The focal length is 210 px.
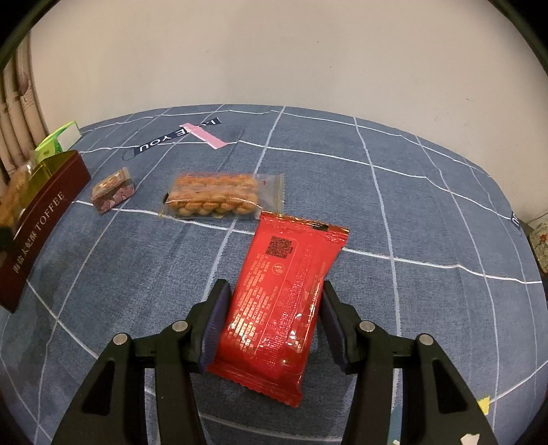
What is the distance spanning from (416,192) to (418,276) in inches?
4.43

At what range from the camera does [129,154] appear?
241mm

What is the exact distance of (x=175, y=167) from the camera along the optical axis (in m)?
0.209

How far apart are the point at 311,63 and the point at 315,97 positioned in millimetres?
66

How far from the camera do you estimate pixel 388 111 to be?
0.947 ft

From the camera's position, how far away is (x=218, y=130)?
0.867ft

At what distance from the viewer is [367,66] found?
0.243 metres

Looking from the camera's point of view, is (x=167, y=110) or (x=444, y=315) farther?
(x=167, y=110)

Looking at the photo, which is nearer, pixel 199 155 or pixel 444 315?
pixel 444 315

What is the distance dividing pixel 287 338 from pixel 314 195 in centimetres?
12.6

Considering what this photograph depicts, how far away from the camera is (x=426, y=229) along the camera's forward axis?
0.160 metres

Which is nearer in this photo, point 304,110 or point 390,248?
point 390,248

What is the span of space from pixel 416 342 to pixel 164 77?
53.7cm

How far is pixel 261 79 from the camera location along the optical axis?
30.4 cm

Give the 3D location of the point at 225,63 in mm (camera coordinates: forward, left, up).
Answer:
(288, 88, 312)

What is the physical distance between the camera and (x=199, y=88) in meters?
0.331

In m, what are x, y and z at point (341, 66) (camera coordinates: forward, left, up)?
(0.257, -0.114, 0.278)

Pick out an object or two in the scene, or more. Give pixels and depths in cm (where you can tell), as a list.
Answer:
- red packet (284, 298): 10.5 cm
- pink strip (206, 135): 25.7 cm
- dark red tin (45, 219)
- green box (58, 140)
- small clear-lidded box (113, 190)
- cloth (411, 212): 17.3 cm
